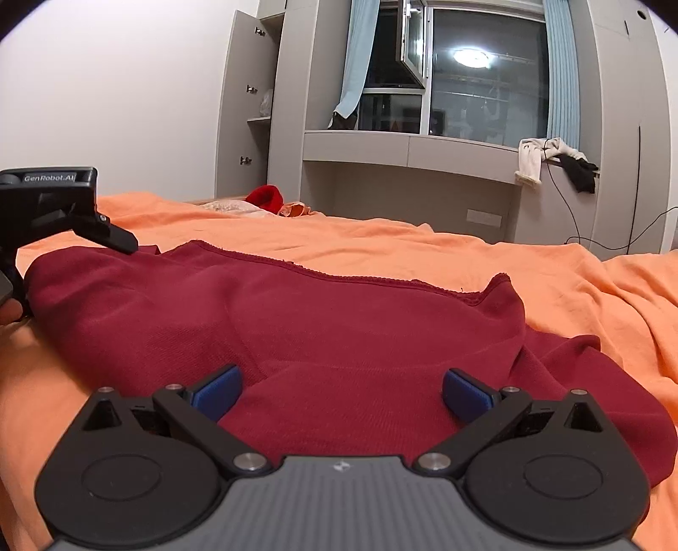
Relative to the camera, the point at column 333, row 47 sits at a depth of 6.1 feet.
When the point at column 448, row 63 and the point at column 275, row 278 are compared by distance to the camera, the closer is the point at column 275, row 278.
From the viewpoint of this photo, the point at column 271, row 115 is 6.4 feet away.
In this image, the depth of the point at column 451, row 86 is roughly 6.9 feet.
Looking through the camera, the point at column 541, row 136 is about 6.4 feet away.
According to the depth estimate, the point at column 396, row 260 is 1.5 feet from the camera.
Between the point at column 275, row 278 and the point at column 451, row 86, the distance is 8.7 feet.
